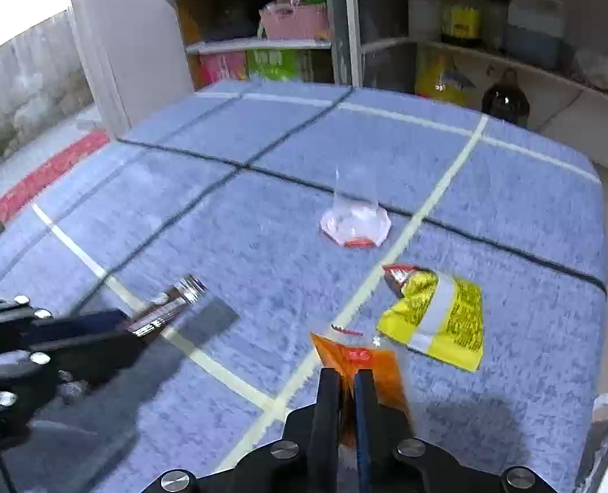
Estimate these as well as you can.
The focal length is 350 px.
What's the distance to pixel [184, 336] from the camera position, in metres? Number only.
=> 0.186
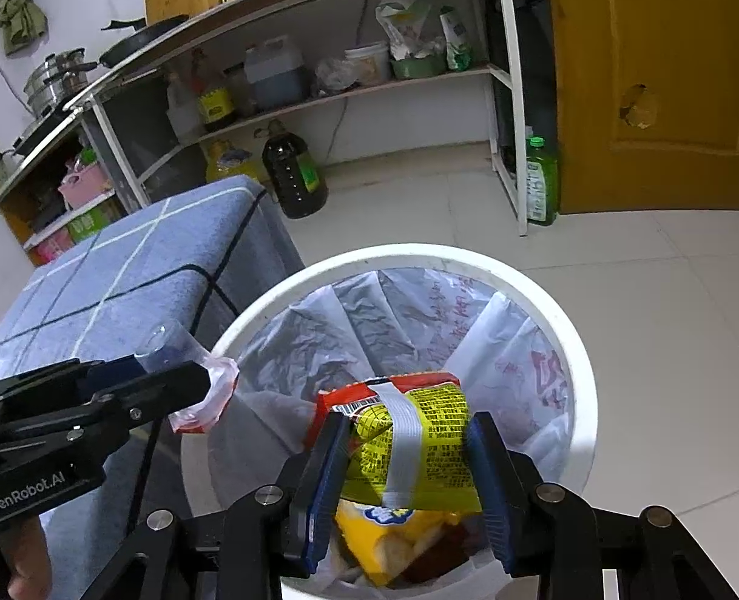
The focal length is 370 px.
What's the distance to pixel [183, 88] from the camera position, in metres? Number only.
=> 0.924
